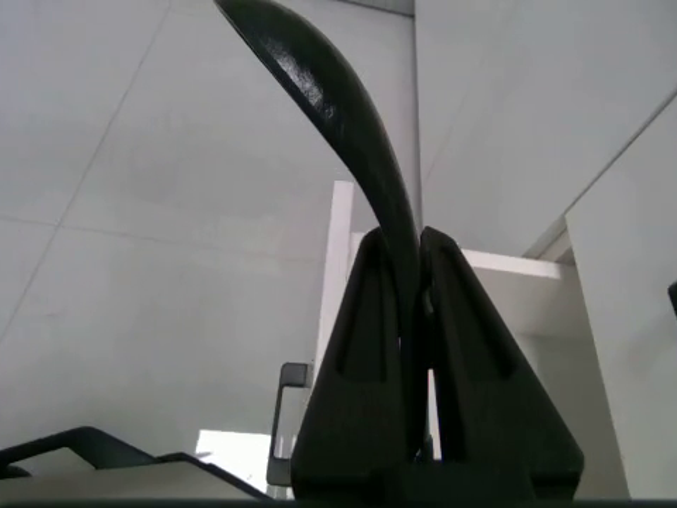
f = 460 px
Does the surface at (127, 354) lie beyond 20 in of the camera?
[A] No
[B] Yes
B
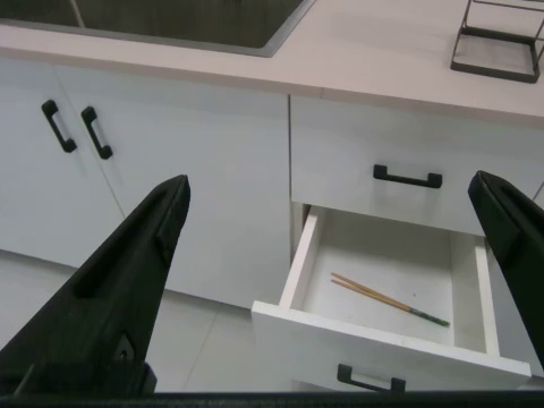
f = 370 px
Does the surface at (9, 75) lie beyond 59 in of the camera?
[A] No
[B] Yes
A
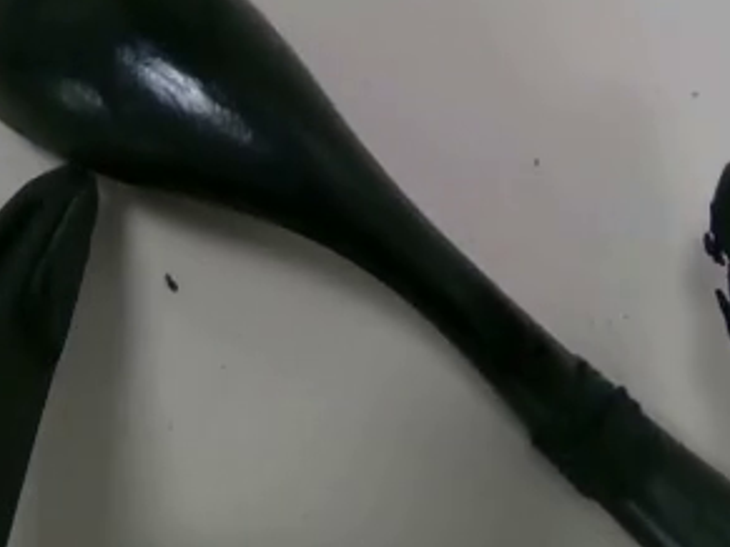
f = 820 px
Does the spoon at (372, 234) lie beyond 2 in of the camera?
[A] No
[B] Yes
B
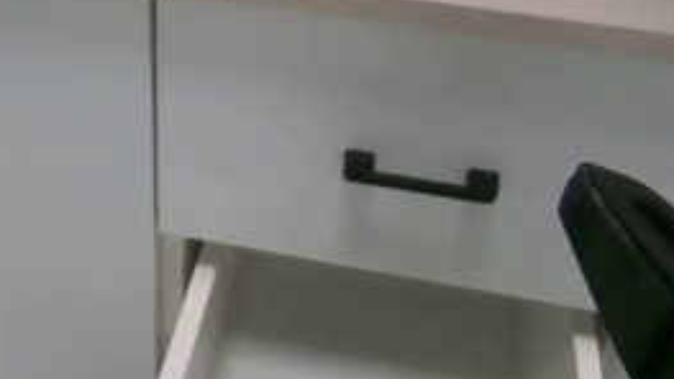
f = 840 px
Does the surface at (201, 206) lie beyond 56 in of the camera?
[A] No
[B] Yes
A
